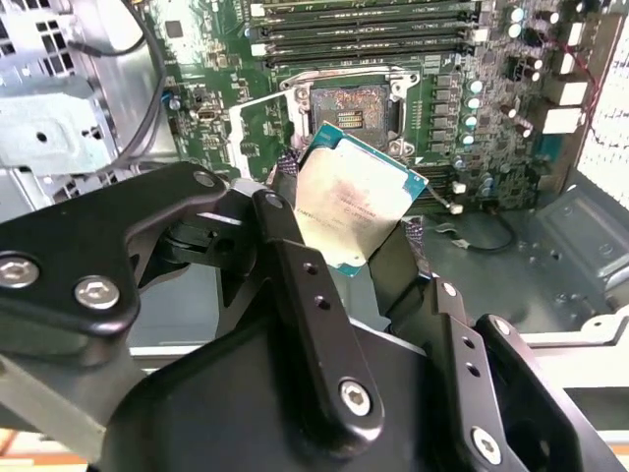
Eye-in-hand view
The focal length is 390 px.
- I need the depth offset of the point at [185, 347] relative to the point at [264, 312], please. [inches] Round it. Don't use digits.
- Six inches
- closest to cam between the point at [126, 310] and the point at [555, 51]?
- The point at [126, 310]
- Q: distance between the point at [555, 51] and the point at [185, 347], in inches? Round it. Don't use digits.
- Twelve inches
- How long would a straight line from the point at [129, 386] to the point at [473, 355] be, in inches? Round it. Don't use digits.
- Three inches
